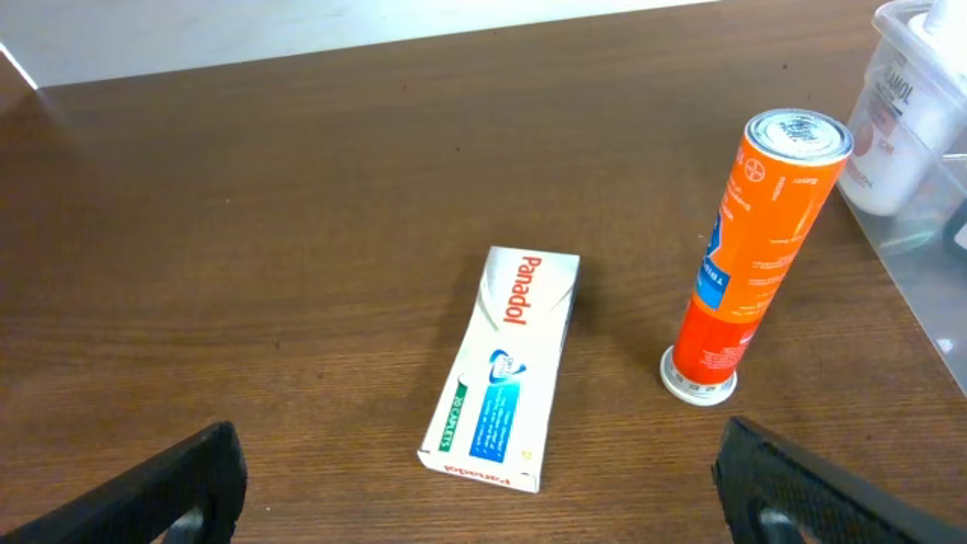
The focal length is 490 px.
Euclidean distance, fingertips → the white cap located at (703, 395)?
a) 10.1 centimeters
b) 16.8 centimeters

b)

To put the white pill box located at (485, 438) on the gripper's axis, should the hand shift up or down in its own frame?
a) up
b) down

b)

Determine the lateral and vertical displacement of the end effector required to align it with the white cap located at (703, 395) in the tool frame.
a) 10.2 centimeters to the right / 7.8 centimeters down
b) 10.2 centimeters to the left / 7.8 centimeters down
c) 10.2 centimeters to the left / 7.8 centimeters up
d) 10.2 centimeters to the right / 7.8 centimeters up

a)

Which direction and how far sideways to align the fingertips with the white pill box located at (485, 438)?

0.1 centimeters to the right

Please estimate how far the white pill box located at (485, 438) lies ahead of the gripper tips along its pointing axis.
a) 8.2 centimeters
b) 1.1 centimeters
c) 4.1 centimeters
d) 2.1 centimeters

a)

